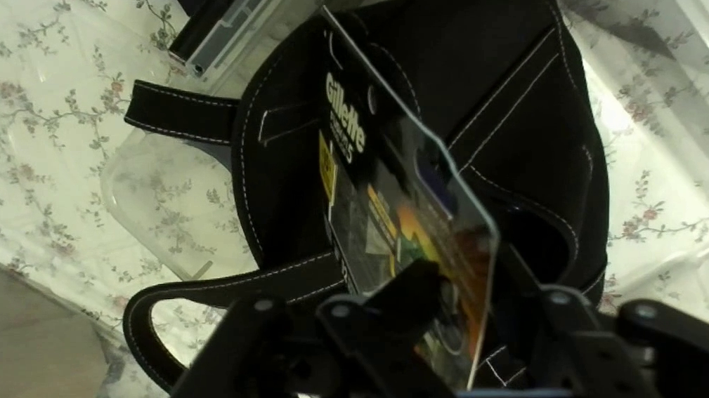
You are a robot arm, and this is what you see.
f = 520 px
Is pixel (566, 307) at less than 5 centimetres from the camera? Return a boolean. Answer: false
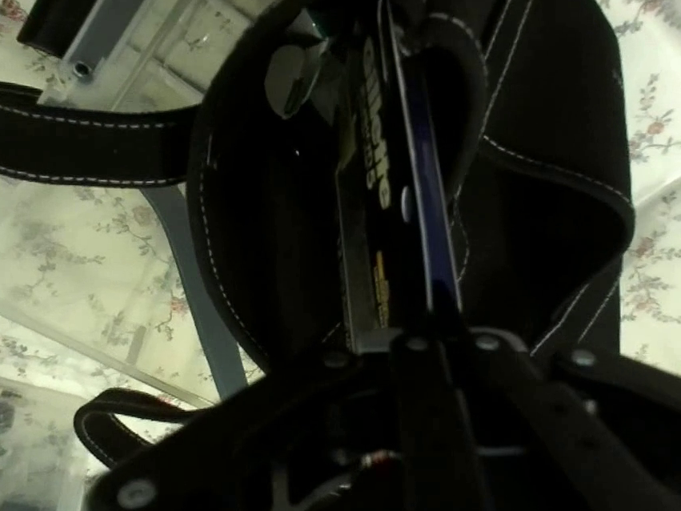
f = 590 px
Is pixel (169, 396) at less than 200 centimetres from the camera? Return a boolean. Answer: true
